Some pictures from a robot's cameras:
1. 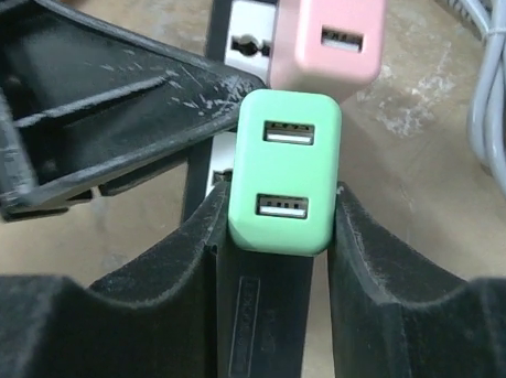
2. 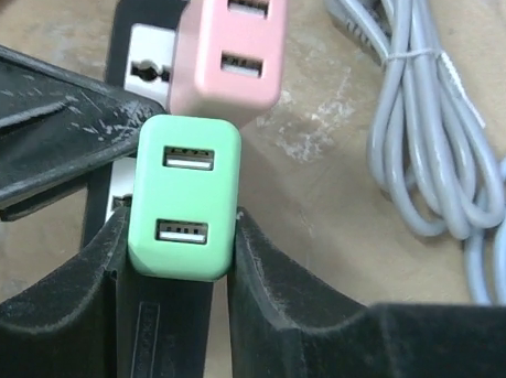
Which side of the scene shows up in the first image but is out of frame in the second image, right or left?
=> Left
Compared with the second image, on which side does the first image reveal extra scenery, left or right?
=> Left
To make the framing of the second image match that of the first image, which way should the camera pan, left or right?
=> Left
